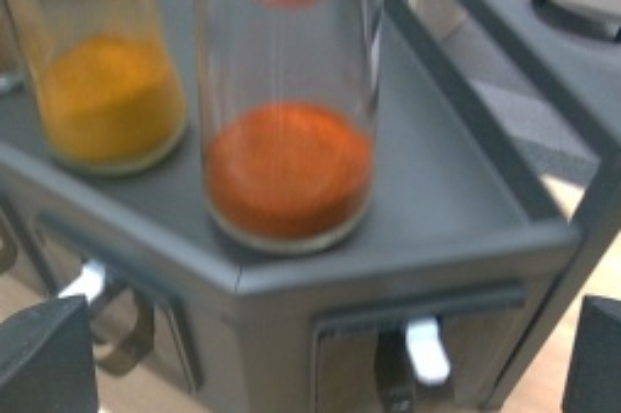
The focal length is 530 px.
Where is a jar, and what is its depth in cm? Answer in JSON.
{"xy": [284, 37], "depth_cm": 14.2}
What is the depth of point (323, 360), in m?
0.191
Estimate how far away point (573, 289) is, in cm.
18.9
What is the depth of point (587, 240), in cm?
16.9
